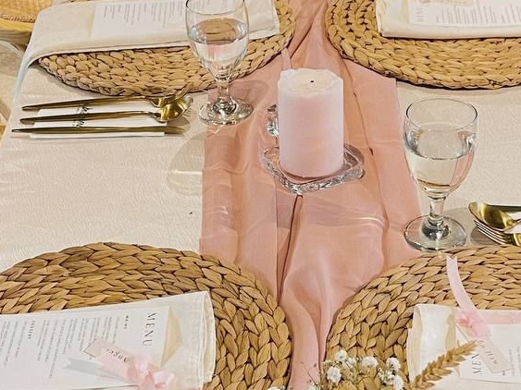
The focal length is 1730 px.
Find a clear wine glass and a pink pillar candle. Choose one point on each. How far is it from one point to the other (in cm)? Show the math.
Clear wine glass: at (438, 165), depth ≈ 190.3 cm
Pink pillar candle: at (310, 123), depth ≈ 200.5 cm
Offset in the image plane ≈ 14.9 cm
Depth offset = 200.5 − 190.3 = 10.2 cm
Distance = √(offset in the image plane² + depth offset²) = √(14.9² + 10.2²) = 18.1 cm
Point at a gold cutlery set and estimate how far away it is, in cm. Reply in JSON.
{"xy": [105, 115], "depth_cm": 219.0}
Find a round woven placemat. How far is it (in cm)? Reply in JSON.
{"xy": [452, 51], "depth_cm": 228.4}
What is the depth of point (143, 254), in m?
1.931
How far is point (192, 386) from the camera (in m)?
1.756
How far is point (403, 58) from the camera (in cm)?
226.2
